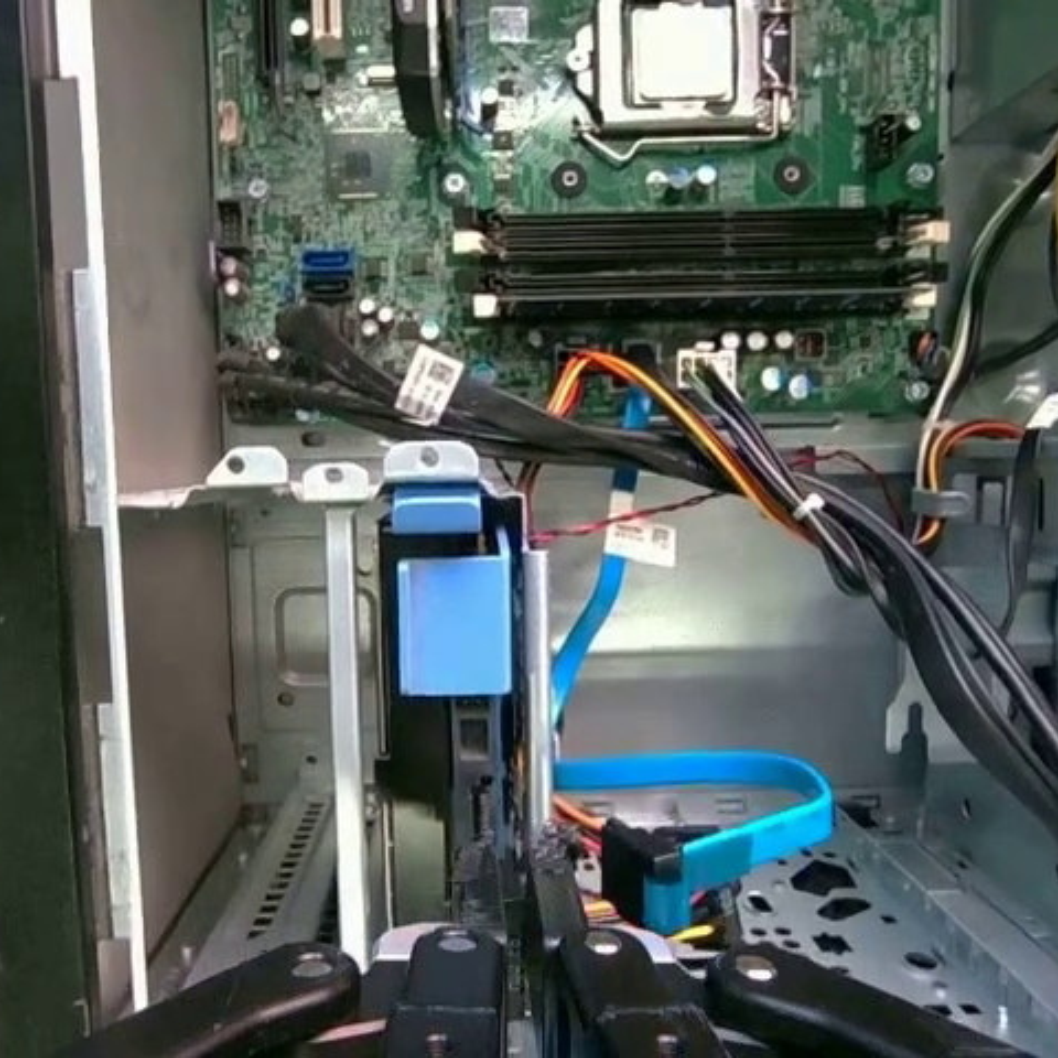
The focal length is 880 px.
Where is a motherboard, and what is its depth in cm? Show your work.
Position in the image: (512, 186)
Edge pixels: (219, 209), (935, 209)
Size in pixels = 935 - 219 = 716 px
Actual size: about 23.8 cm
Depth = focal length * actual size / size in pixels = 880 * 23.8 / 716 = 29.3 cm
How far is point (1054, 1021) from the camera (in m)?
0.20
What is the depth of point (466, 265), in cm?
29.3
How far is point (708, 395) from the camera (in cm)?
26.4
